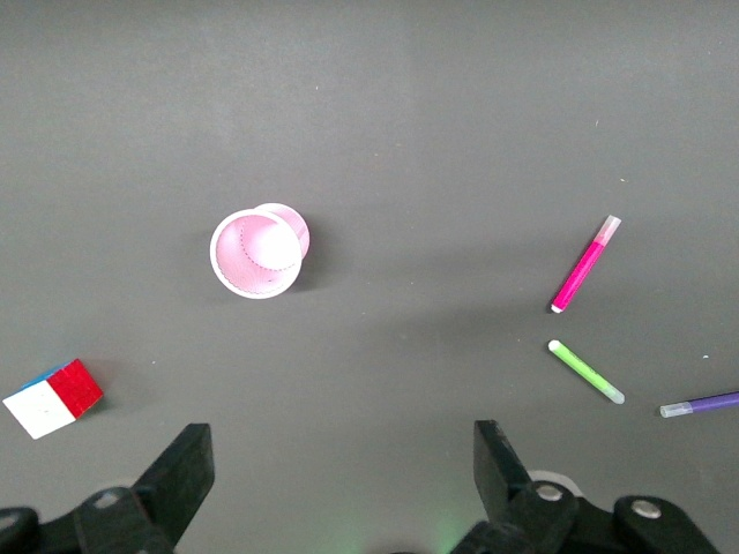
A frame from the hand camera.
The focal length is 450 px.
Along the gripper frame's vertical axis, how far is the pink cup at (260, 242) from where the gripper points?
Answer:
Up by 3.0 in.
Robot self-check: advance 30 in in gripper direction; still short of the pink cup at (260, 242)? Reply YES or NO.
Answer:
NO.
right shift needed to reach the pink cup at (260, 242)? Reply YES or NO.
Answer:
NO.
